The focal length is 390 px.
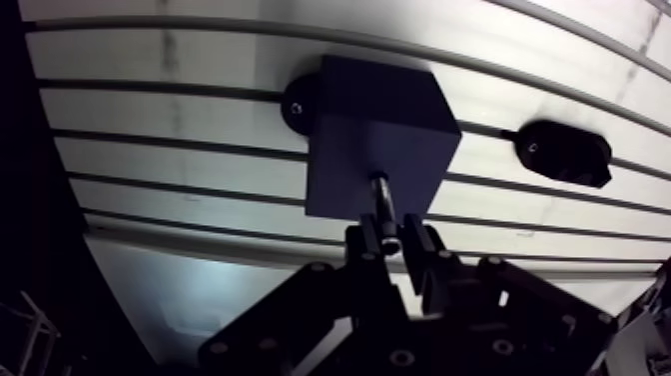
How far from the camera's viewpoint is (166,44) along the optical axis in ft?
0.73

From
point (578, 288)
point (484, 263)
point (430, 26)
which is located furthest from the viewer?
point (578, 288)

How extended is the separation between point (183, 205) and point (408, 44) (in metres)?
0.23

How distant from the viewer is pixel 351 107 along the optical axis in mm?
191

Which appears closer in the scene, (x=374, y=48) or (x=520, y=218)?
(x=374, y=48)

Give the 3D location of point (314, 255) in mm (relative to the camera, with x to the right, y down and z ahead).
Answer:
(-7, 63, 380)

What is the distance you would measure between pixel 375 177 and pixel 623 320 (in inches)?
24.99

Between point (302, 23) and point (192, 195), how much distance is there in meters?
0.18

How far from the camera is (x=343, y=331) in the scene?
47.6 cm

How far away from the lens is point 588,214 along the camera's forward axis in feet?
1.10

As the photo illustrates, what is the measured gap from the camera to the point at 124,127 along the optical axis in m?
0.27

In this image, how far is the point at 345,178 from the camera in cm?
21.0

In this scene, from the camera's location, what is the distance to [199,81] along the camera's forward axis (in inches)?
9.61

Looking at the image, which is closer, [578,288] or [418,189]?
[418,189]

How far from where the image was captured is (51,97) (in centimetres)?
24.7

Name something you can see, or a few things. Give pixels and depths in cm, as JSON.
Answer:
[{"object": "dark block", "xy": [374, 120], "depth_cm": 18.6}, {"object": "slotted aluminium table", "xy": [180, 150], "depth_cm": 28.8}, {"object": "small black fixture", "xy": [564, 151], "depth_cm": 25.8}, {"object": "rounded mounting ear", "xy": [298, 103], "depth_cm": 24.5}]

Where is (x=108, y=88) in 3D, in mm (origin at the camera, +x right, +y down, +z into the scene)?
(-159, -77, 248)

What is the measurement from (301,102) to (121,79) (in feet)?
0.45
